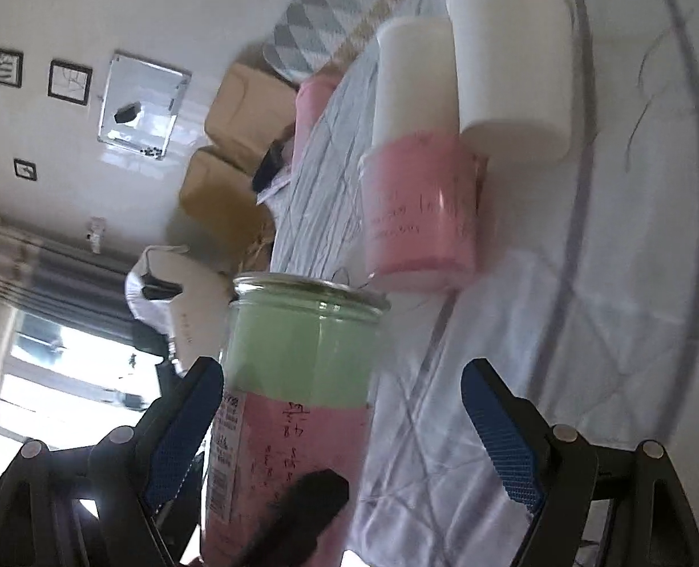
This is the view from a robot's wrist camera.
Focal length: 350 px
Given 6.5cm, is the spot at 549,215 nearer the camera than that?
No.
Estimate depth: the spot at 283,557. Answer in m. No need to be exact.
0.08m.
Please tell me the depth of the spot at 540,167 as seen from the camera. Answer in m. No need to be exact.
Close to 0.13m.
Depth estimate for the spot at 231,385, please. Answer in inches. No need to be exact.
That's 4in.
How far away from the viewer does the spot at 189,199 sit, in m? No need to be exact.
Around 1.91m.
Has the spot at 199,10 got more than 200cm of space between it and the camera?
No.
